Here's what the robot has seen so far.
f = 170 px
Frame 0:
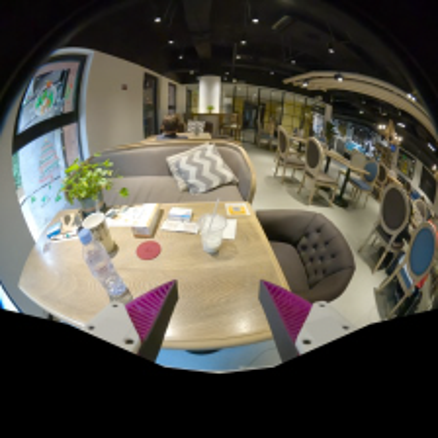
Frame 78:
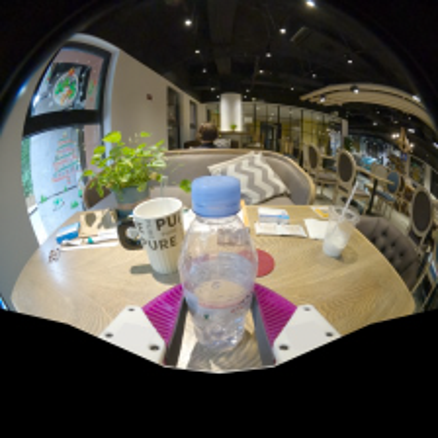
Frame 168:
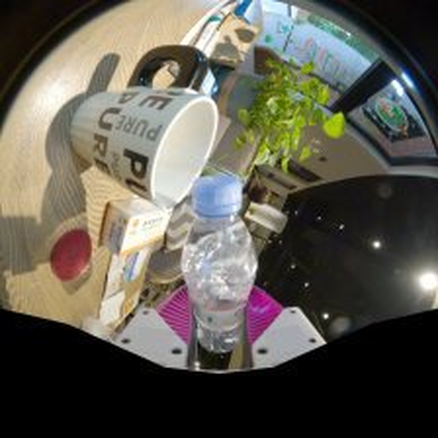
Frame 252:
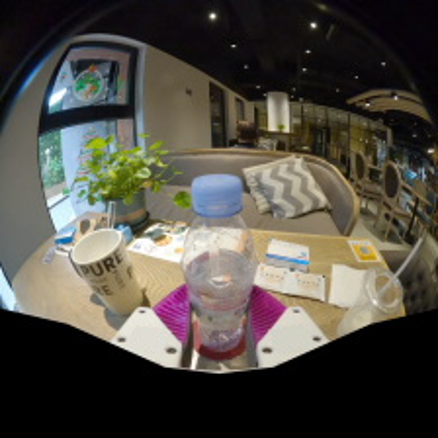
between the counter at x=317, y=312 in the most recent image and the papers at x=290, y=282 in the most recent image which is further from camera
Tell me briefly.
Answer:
It's the papers.
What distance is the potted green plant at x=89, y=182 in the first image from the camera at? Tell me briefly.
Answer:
Maybe 57.1 cm.
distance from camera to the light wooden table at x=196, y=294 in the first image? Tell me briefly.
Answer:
Approximately 42.5 cm.
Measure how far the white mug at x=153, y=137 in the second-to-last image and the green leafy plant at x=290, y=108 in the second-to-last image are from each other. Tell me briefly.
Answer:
31.3 cm
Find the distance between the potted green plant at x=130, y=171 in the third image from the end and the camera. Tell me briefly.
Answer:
It's 43.1 cm away.
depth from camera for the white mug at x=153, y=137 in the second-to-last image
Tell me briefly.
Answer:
It's roughly 7.5 cm from the lens.
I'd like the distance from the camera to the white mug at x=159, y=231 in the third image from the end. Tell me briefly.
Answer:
I'd estimate 26.5 cm.
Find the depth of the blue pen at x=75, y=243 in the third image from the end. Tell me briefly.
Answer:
Roughly 37.6 cm.
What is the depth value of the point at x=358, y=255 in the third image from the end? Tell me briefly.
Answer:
I'd say 33.8 cm.
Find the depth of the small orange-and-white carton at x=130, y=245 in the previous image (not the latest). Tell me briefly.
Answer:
Around 24.6 cm.
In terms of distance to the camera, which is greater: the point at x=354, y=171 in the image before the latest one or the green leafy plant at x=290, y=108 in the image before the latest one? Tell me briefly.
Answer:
The point at x=354, y=171 in the image before the latest one, it's more distant.
